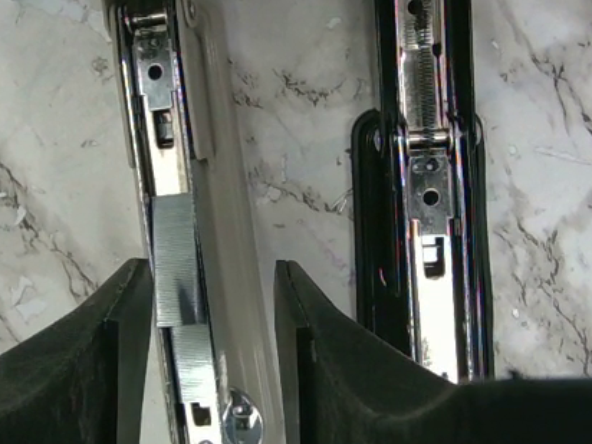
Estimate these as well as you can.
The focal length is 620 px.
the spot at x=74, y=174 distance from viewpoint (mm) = 200
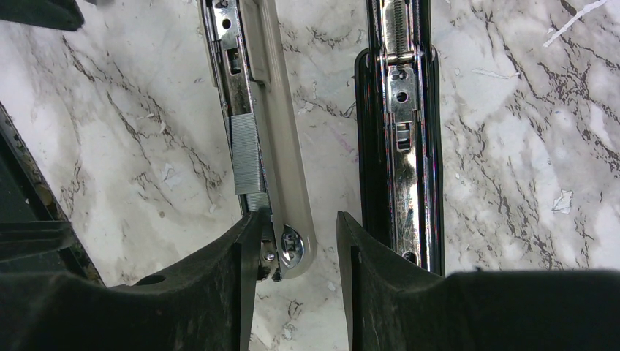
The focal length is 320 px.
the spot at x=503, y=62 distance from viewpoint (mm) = 141
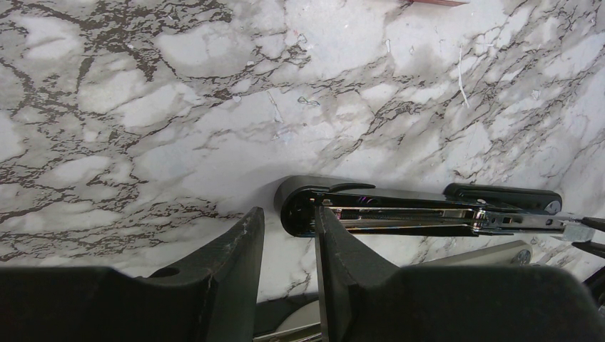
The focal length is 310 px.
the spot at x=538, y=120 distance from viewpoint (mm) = 248
